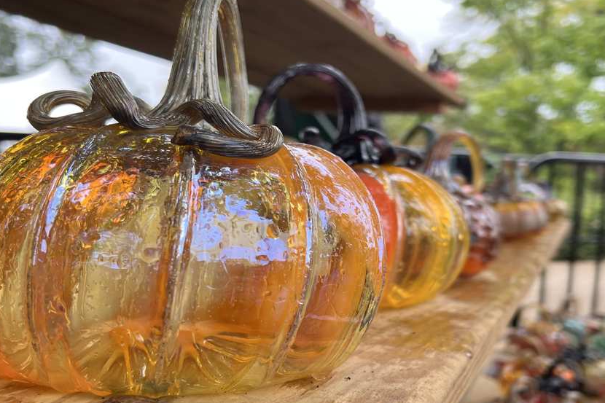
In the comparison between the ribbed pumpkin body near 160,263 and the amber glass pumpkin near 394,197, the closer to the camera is the ribbed pumpkin body.
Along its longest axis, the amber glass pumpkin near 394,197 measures 14 cm.
